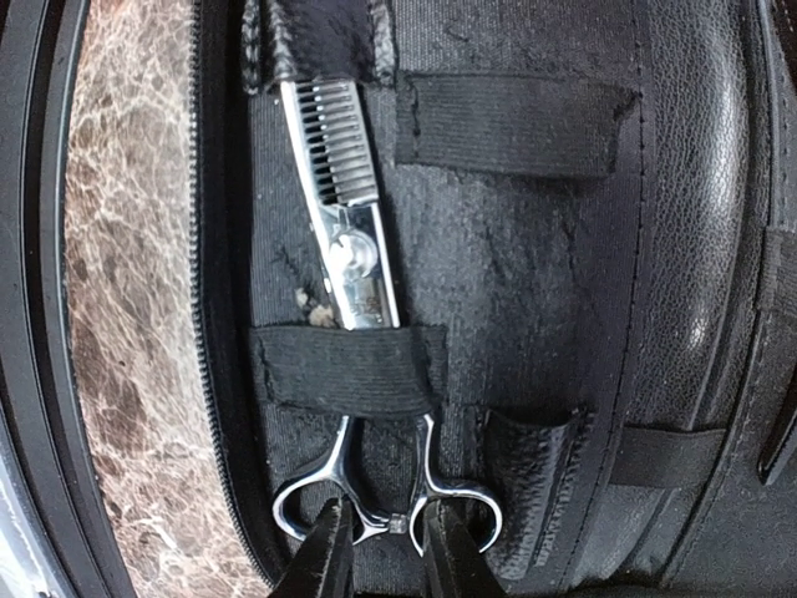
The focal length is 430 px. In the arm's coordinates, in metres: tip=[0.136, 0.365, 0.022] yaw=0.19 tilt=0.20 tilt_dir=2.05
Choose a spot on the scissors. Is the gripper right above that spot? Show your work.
Scissors: pixel (321, 109)
Going straight down, the gripper lands at: (388, 516)
Error right in the image ≈ -0.011 m
Error up in the image ≈ 0.089 m
Image right, in the arm's axes = (cos(yaw), sin(yaw)) = (cos(0.19), sin(0.19)) = (0.982, 0.189)
Image up, in the arm's axes = (-sin(yaw), cos(yaw)) = (-0.189, 0.982)
Move = error right × image right + error up × image up = -0.011 × (0.982, 0.189) + 0.089 × (-0.189, 0.982) = (-0.028, 0.085) m
Goal = tip + move = (0.136, 0.365) + (-0.028, 0.085) = (0.108, 0.450) m
Length of the move = √((-0.028)² + 0.085²) = 0.089 m
Lined up (within 0.02 m)? 0.089 ≥ 0.02, so no
